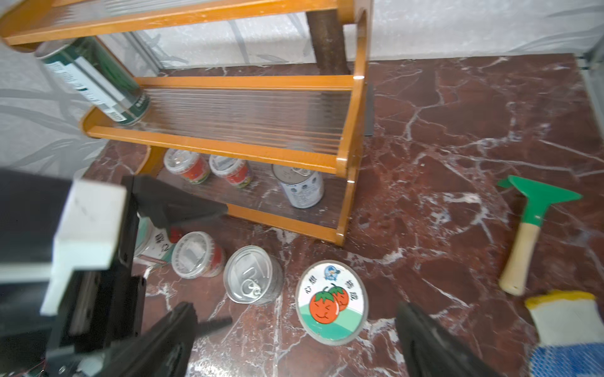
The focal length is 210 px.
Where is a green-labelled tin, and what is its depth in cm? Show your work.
Position in the image: (80, 60)
Opposite edges: (81, 93), (112, 54)
Span in pixels = sqrt((112 - 81)**2 + (93 - 54)**2) = 50 px
Actual span ~ 7.4 cm
Distance from the camera = focal length * actual span / span in pixels = 210 * 7.4 / 50 = 31.1 cm
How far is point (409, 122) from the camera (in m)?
0.428
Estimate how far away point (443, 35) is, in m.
0.483
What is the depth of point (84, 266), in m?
0.100
